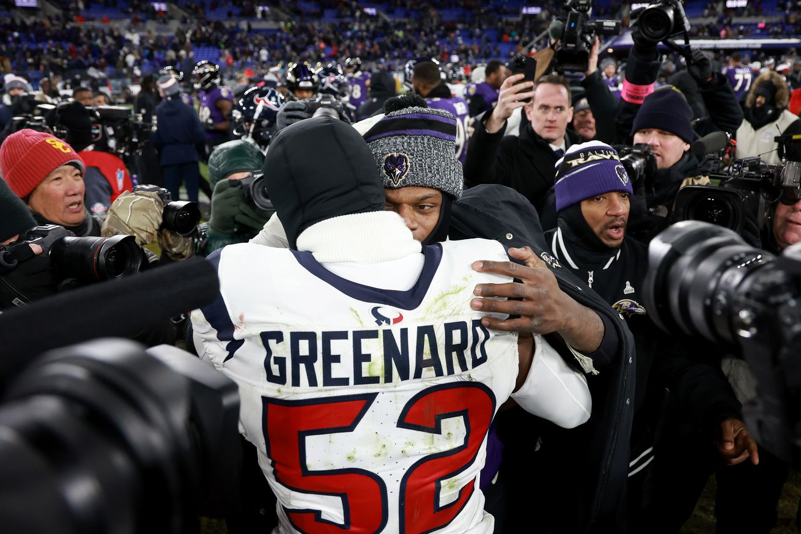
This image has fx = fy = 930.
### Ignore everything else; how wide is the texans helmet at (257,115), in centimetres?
25 centimeters

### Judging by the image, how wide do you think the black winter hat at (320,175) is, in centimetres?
21 centimeters

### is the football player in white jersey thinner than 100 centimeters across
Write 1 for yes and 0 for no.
1

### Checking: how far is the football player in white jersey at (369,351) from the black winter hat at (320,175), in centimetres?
34 centimeters

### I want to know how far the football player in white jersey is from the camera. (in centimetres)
169 centimeters

